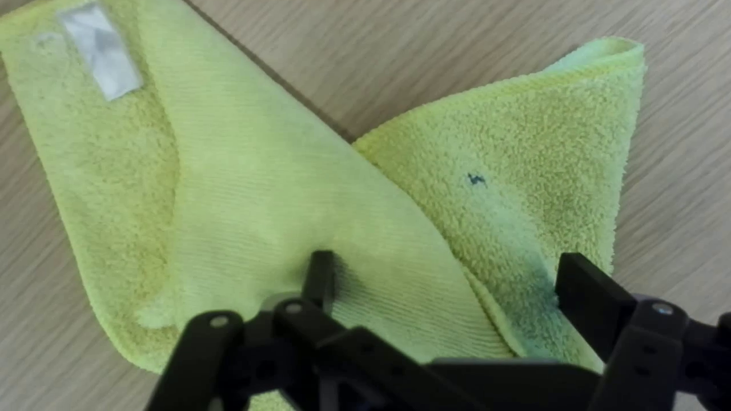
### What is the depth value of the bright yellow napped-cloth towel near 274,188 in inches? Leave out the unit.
6.1

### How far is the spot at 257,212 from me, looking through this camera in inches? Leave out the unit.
6.2

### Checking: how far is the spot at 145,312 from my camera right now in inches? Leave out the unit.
7.4

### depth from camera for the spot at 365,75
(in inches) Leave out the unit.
6.8

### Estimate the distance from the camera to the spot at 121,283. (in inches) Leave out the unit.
7.3

